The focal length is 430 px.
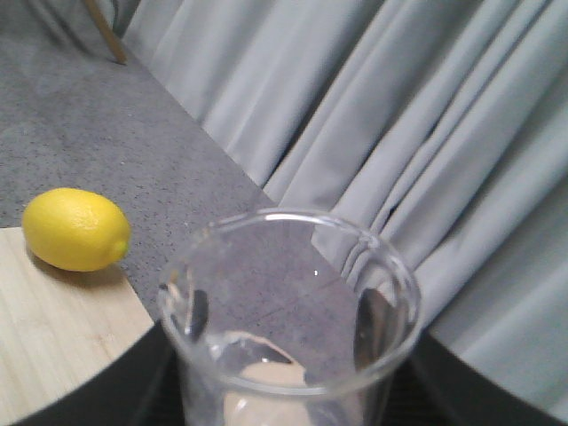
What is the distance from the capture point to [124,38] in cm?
95.0

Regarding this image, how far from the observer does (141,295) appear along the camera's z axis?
414mm

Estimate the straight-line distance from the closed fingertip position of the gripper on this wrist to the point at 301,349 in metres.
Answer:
0.012

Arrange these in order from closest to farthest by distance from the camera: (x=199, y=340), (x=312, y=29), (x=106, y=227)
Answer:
(x=199, y=340) < (x=106, y=227) < (x=312, y=29)

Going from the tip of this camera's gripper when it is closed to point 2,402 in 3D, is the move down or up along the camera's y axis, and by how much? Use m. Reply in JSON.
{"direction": "down", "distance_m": 0.090}

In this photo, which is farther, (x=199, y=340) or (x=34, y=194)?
(x=34, y=194)

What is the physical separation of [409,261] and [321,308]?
0.506 metres

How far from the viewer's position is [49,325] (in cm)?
32.3

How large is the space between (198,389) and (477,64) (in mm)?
533

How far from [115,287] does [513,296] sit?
17.34 inches

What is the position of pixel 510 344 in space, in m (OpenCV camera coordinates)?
(0.260, 0.164, 0.511)

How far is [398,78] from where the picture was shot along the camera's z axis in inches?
23.34

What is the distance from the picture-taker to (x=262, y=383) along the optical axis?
7.0 cm

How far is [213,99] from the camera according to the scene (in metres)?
0.813

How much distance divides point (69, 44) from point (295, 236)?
84.7 cm

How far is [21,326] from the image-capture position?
12.28 inches

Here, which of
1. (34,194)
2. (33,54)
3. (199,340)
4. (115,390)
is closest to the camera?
(115,390)

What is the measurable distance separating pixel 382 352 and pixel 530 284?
1.601ft

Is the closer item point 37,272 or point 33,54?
point 37,272

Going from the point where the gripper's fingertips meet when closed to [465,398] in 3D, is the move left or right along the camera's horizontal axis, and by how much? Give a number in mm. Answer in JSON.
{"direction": "right", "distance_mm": 27}

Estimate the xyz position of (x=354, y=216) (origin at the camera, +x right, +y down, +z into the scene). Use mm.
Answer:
(96, 18, 621)

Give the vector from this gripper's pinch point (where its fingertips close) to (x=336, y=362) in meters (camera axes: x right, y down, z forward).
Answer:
(0.013, 0.011, 0.002)

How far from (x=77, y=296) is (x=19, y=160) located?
218 mm

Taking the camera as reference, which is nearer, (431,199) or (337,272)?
(337,272)

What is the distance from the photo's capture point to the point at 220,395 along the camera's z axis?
75 mm

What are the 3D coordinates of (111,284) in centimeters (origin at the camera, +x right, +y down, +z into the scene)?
(-15.3, 7.0, 38.1)

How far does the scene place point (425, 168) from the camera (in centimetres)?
55.5
